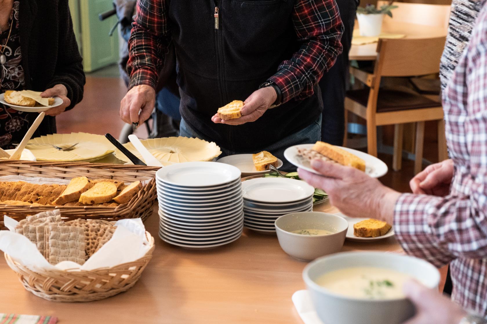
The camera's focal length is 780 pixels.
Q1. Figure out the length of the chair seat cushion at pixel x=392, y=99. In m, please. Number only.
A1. 0.48

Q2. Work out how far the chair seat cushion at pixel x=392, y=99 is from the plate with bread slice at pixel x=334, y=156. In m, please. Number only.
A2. 2.74

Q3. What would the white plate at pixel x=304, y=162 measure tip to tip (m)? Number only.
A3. 0.18

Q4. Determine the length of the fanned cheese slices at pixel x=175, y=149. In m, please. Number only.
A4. 0.27

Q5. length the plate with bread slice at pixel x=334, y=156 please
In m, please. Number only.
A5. 0.18

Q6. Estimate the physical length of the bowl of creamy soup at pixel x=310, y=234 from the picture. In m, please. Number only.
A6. 0.14

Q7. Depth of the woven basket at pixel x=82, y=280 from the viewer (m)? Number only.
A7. 1.38

